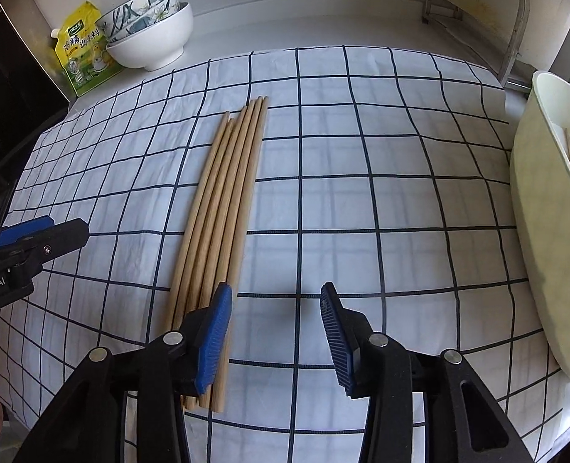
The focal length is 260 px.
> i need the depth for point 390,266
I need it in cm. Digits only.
13.7
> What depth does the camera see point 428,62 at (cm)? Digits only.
18.3
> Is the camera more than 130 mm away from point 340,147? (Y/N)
Y
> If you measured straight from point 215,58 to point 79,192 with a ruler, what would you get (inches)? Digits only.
8.0
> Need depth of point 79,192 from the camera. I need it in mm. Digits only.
202
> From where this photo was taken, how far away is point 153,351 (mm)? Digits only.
66
